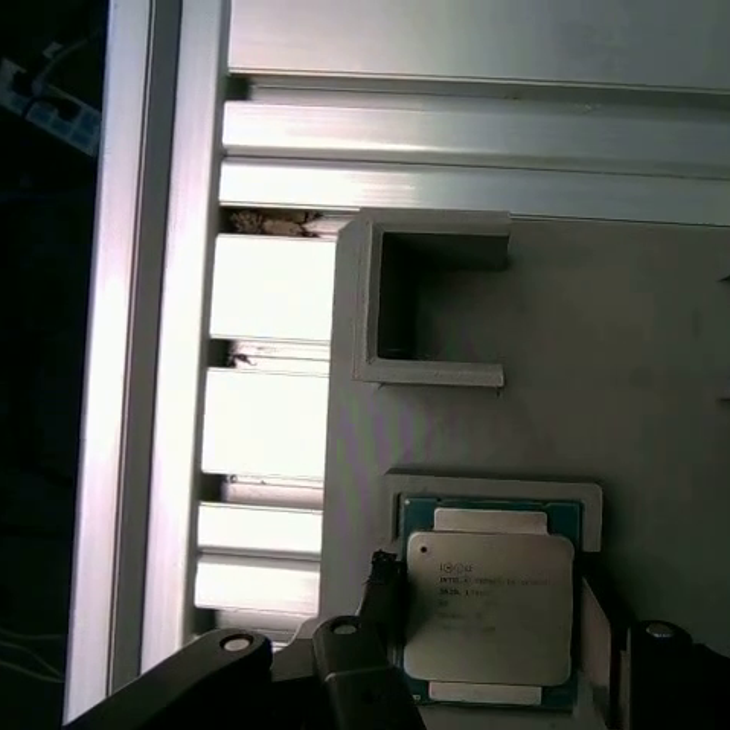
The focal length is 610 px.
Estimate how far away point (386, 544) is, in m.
0.163
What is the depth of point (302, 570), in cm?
17.6
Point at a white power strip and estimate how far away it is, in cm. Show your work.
Pixel: (81, 130)
Opposite edges: (37, 125), (57, 89)
Span in the image = √((57 − 37)² + (125 − 89)²) = 41 px
Physical span ≈ 7.1 cm
Depth = focal length × physical span ÷ span in the image = 610 × 7.1 ÷ 41 = 105.6 cm
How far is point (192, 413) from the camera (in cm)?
17.7
